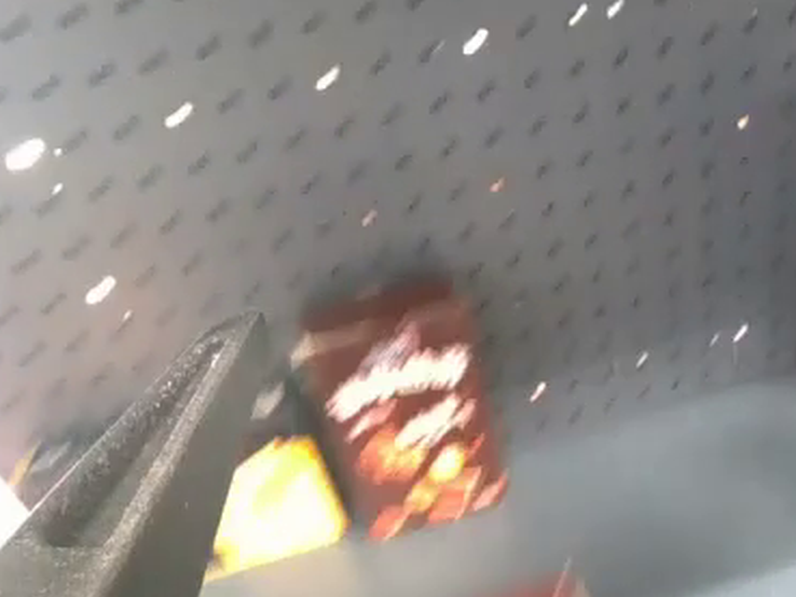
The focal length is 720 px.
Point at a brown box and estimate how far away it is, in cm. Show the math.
Pixel: (387, 348)
Edges: (328, 434), (481, 383)
Apparent size = sqrt((481 - 328)^2 + (434 - 383)^2) = 161 px
Actual size ≈ 8.7 cm
Distance = focal length * actual size / apparent size = 720 * 8.7 / 161 = 38.9 cm
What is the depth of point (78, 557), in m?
0.07
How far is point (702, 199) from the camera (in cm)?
41.8
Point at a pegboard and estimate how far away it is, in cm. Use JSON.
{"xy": [115, 160], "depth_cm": 32.6}
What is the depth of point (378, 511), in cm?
42.2
